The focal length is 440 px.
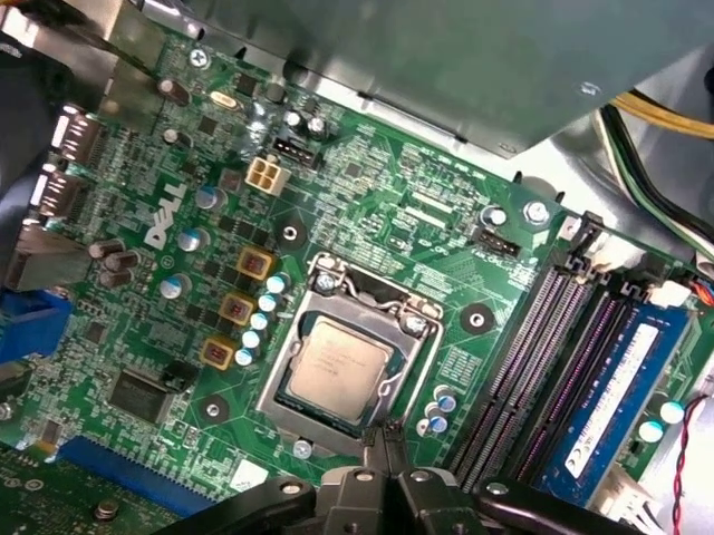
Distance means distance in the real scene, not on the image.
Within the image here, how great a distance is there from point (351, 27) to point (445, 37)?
29mm

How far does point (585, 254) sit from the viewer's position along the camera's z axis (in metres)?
0.14

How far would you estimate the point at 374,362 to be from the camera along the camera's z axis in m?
0.16

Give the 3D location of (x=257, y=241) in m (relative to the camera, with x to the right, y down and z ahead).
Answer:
(-0.037, -0.012, 0.165)

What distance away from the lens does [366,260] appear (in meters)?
0.16

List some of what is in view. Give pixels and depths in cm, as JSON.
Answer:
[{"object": "green motherboard", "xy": [368, 190], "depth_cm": 16.1}, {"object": "metal-framed socket", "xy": [351, 361], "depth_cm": 16.1}]

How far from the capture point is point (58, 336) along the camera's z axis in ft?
0.56

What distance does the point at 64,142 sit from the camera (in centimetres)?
15.9

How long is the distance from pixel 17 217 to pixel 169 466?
110 millimetres

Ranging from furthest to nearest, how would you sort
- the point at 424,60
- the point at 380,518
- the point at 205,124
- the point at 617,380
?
the point at 205,124 → the point at 617,380 → the point at 424,60 → the point at 380,518

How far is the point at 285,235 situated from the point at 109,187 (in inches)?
2.77

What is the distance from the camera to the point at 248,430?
0.17 metres

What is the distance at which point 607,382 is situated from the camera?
145mm

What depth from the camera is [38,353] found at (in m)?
0.17

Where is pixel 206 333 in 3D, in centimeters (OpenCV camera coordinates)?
(-5.8, 2.3, 16.9)

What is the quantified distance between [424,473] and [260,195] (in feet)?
0.36

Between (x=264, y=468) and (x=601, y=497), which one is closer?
(x=601, y=497)

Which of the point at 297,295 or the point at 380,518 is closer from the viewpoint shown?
the point at 380,518
